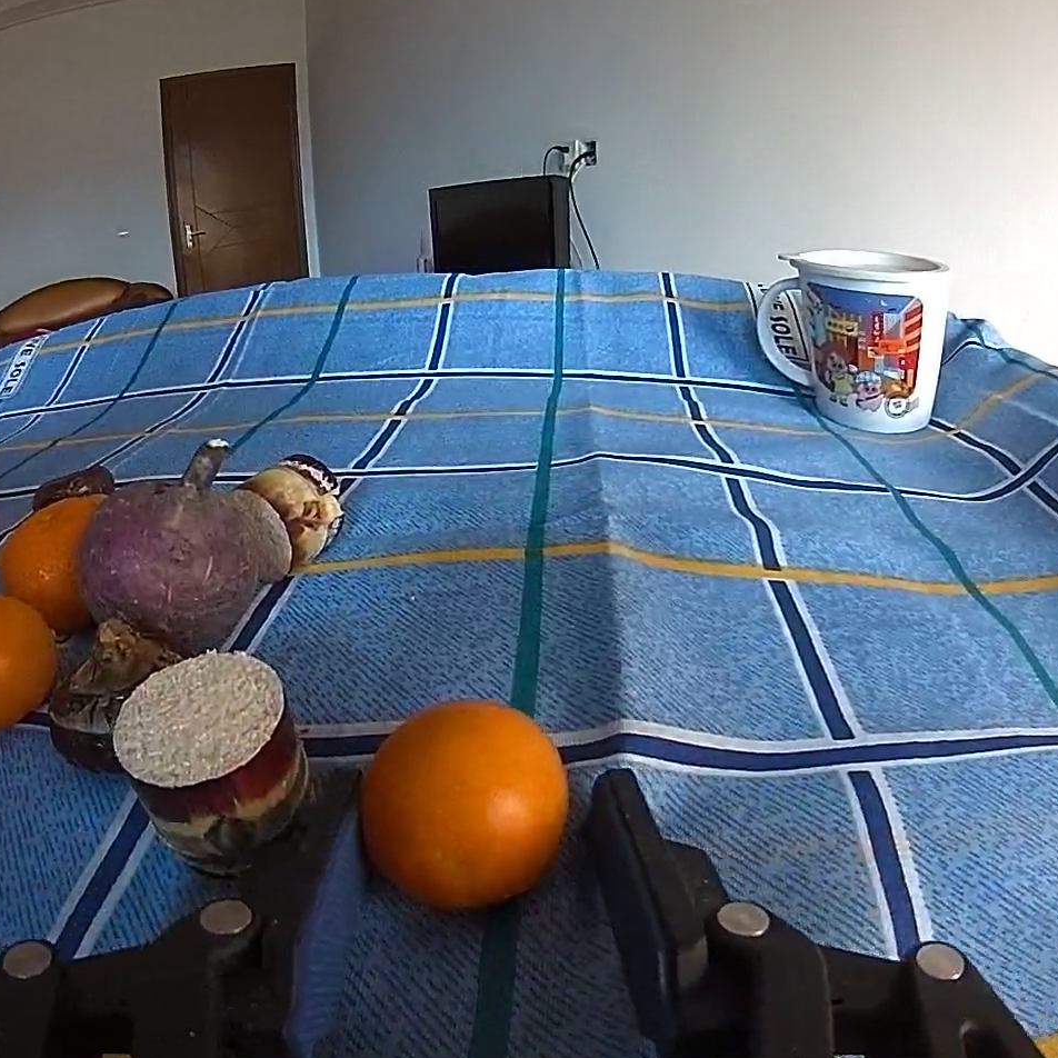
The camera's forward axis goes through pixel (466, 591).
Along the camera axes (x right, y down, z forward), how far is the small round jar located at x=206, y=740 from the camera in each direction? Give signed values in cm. (-4.6, 2.2, 10.9)
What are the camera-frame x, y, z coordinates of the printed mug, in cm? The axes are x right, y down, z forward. (20.2, -15.1, 30.2)
